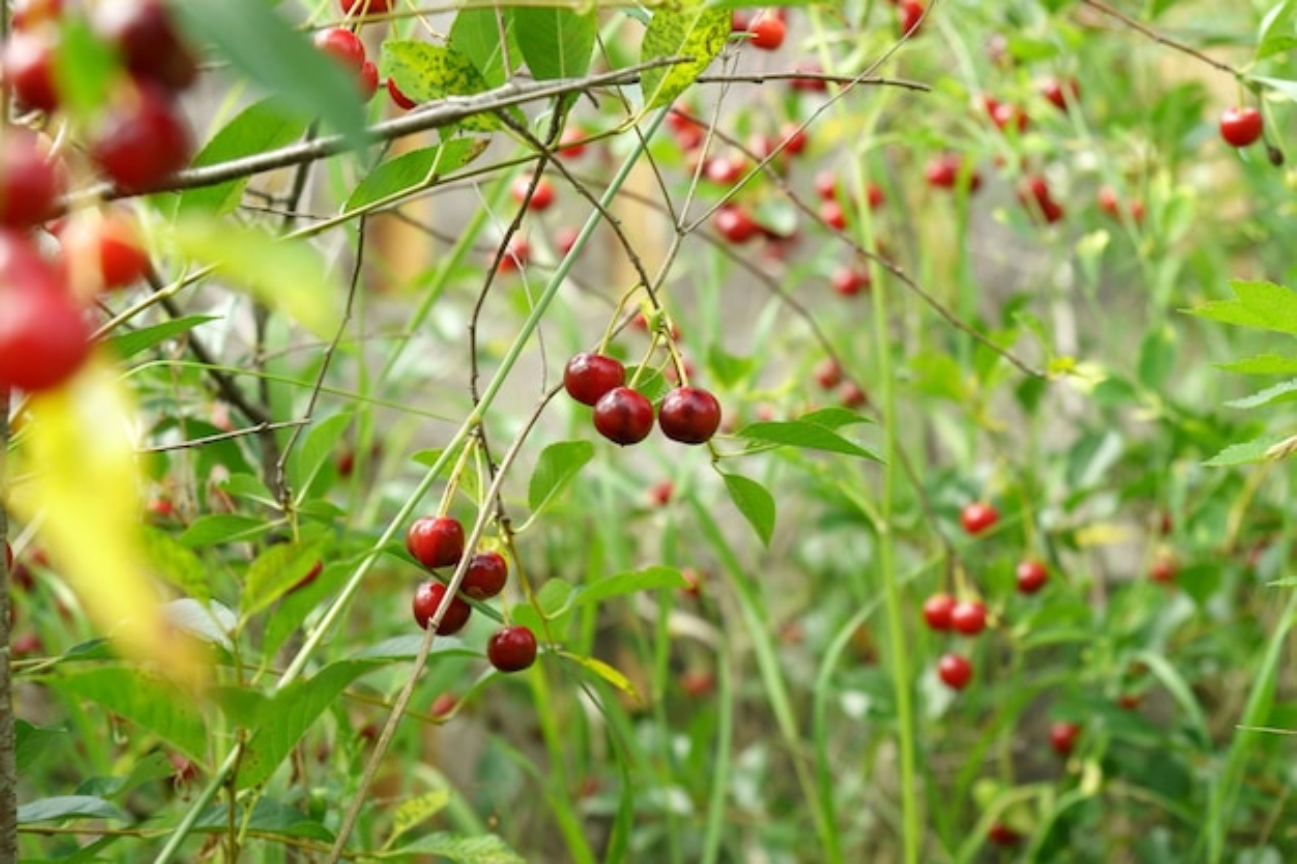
What's the distance to the red cherry seen at x=141, y=141 from the camera position?
13.8 inches.
Grasp planning: width of the red cherry seen at x=141, y=141?
0.6 inches.
